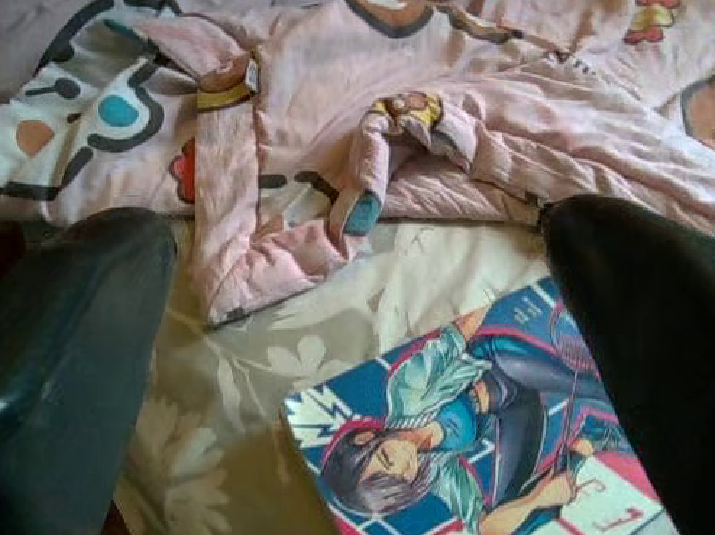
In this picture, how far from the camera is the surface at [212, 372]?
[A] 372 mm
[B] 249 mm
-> A
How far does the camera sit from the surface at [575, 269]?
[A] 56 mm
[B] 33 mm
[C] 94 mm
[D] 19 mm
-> C
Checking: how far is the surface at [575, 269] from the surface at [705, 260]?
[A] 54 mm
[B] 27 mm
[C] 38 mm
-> B
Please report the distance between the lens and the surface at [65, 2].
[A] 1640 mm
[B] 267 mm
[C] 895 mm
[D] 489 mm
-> D
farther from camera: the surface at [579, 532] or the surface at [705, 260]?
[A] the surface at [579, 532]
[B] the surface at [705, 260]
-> A
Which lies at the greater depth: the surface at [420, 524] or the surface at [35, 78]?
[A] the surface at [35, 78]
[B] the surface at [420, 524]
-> A
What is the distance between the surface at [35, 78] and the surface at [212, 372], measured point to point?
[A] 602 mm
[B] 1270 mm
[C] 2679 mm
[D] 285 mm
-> D
